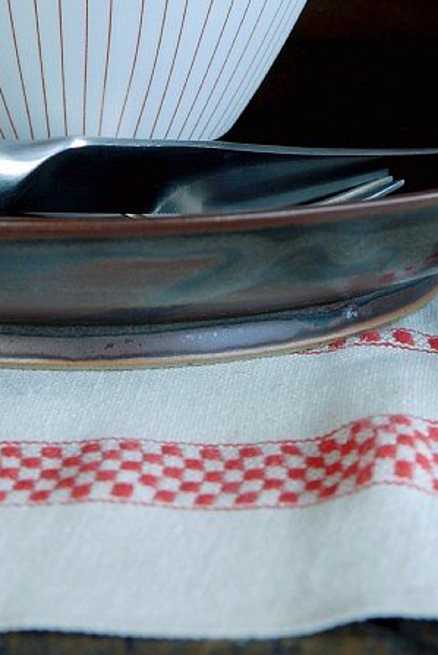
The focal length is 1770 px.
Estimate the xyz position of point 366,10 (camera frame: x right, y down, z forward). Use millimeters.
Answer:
(43, -93, 513)

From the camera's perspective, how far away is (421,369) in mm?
385

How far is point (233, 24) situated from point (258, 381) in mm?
90

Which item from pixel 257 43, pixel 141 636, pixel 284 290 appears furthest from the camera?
pixel 257 43

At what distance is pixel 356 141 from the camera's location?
1.51ft

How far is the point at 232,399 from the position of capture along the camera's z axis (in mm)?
369

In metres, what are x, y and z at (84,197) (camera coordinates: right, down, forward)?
(-0.03, -0.03, 0.39)

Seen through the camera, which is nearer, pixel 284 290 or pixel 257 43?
pixel 284 290

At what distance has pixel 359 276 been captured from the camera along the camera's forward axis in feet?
1.14

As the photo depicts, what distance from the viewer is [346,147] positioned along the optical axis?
45cm

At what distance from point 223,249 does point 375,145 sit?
5.4 inches

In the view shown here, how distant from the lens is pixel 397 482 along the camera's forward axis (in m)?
0.33

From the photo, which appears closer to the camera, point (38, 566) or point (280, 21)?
point (38, 566)

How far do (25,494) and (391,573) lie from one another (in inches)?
2.9

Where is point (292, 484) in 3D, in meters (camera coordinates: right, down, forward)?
(0.01, 0.03, 0.34)

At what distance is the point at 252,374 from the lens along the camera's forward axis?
0.38 meters

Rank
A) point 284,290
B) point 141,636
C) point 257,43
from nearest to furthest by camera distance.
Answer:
point 141,636 → point 284,290 → point 257,43

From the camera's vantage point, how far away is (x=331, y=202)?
13.9 inches

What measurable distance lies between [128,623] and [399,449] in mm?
72

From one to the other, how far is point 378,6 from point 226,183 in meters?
0.16

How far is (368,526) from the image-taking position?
0.32m

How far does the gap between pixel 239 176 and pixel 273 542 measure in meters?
0.09

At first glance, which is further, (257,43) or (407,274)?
(257,43)
